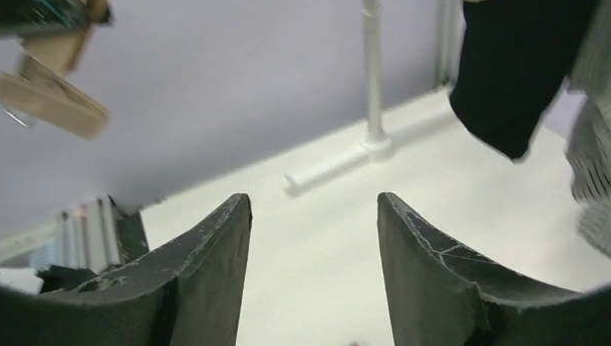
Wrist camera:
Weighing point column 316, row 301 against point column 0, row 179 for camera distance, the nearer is point column 316, row 301.
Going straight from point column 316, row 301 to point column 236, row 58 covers 421 mm.
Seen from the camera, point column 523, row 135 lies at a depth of 391 mm.
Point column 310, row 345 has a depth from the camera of 536 mm.
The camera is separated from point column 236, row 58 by 743 mm.
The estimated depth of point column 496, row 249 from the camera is 598 mm.
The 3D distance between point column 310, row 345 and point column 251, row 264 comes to 150 mm.
